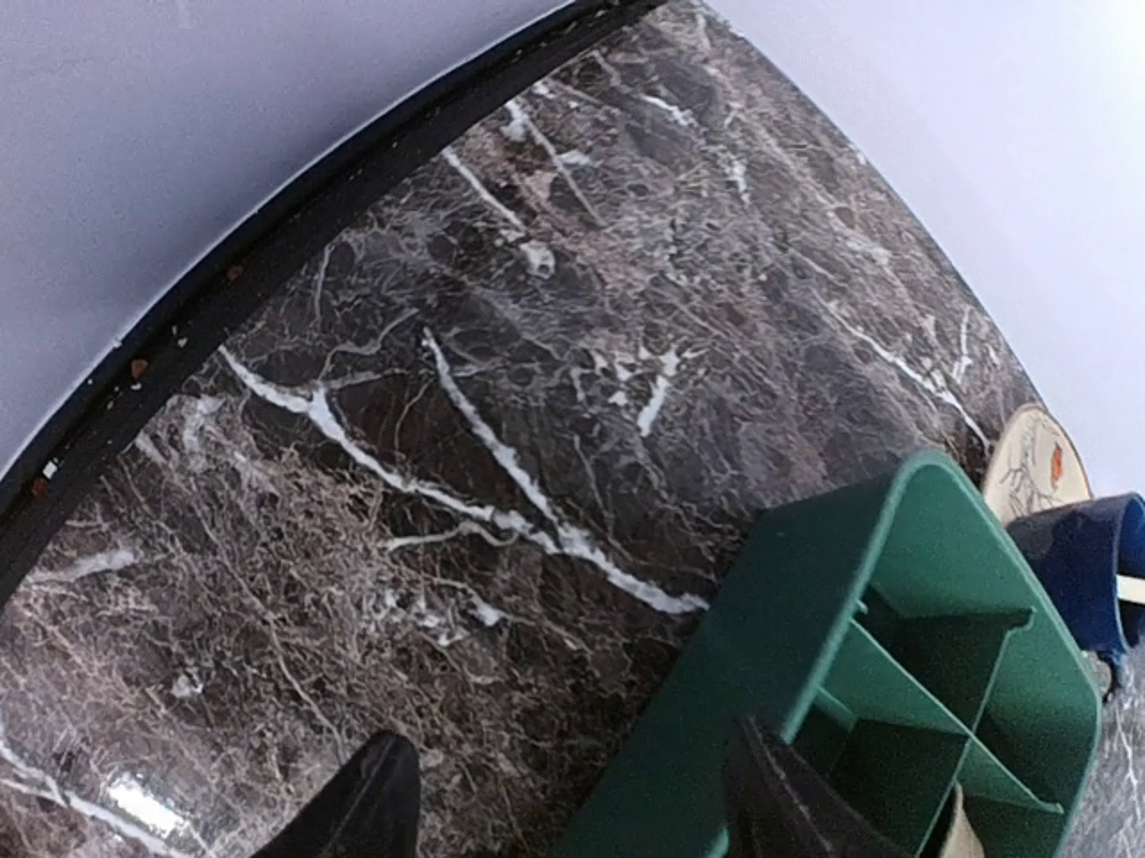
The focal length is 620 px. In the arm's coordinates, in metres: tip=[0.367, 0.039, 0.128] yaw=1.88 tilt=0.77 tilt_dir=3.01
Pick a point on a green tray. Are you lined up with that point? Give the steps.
Green tray: at (927, 626)
Spot straight below the gripper: (438, 673)
Gap right in the image ≈ 0.201 m
Gap up in the image ≈ 0.002 m
Image right, in the arm's axes = (cos(yaw), sin(yaw)) = (cos(1.88), sin(1.88)) = (-0.304, 0.953)
Image up, in the arm's axes = (-sin(yaw), cos(yaw)) = (-0.953, -0.304)
Move = gap right × image right + gap up × image up = 0.201 × (-0.304, 0.953) + 0.002 × (-0.953, -0.304) = (-0.063, 0.191) m
Goal = tip + move = (0.367, 0.039) + (-0.063, 0.191) = (0.304, 0.230) m
Distance to move = √((-0.063)² + 0.191²) = 0.201 m
Lined up (within 0.02 m)? 0.201 ≥ 0.02, so no
